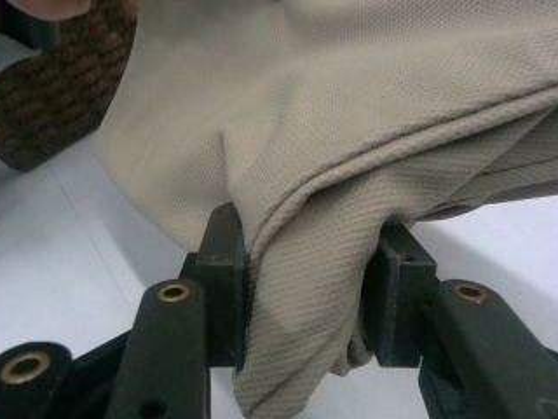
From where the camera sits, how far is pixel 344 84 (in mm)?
84

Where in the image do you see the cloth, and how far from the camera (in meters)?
(381,105), 0.077 meters

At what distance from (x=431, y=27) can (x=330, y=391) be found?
147mm

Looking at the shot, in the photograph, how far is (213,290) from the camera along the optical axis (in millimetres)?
71

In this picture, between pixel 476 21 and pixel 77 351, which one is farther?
pixel 77 351

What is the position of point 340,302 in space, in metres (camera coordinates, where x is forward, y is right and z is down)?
(0.072, 0.012, 0.018)

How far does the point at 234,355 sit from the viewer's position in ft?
0.24

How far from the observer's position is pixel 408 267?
0.232 feet

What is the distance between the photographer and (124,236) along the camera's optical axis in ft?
0.79

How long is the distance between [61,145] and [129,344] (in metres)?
0.31

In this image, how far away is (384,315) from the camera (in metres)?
0.08

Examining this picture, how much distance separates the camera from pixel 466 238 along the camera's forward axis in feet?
0.66

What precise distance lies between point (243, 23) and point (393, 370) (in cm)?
15.3

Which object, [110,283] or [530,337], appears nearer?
[530,337]

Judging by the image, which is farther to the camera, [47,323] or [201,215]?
[47,323]

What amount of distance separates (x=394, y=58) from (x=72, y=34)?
26.9cm

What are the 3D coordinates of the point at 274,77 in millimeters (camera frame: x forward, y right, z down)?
(102, -1, -35)

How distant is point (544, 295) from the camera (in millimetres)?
177
